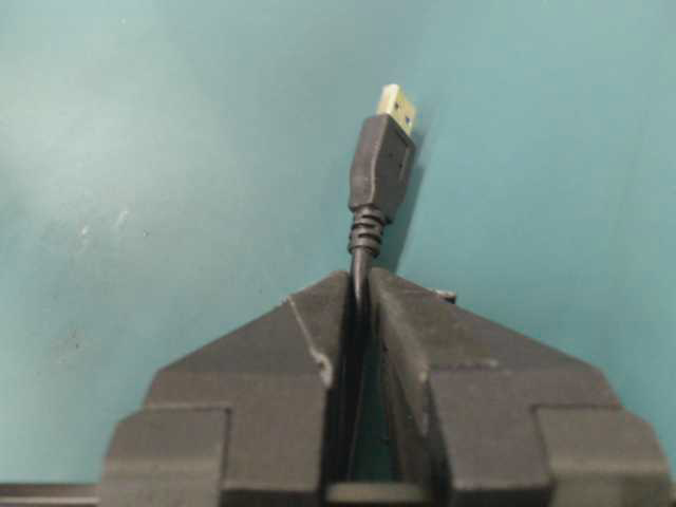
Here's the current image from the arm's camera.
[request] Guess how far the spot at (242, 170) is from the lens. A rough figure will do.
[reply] around 18 centimeters
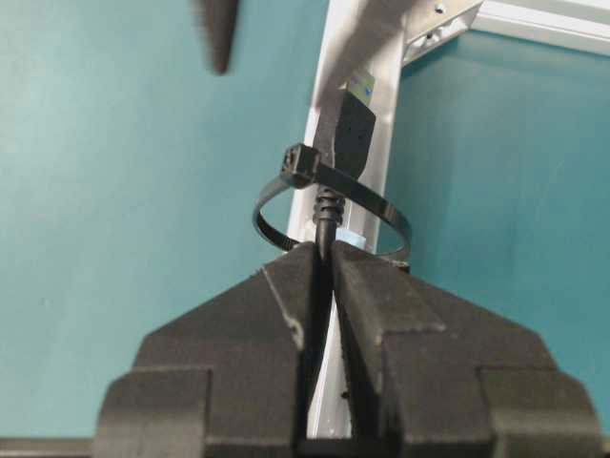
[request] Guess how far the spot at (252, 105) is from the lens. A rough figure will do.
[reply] around 24 centimeters
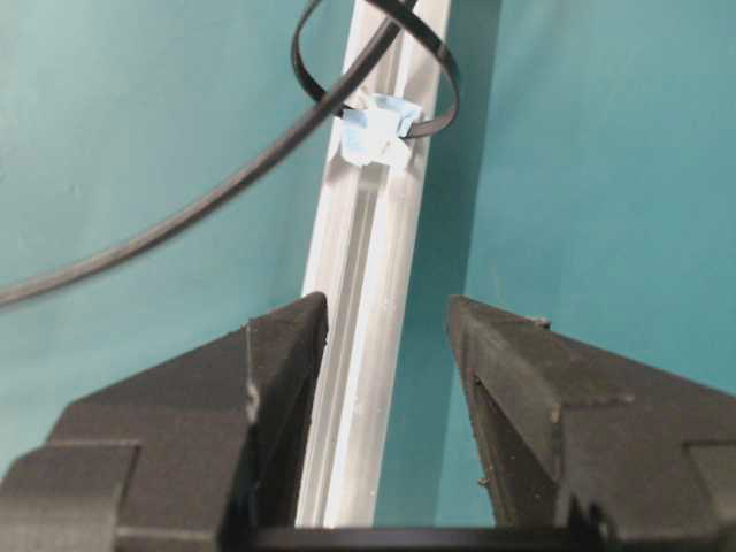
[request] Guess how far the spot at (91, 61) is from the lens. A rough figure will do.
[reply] around 25 centimeters
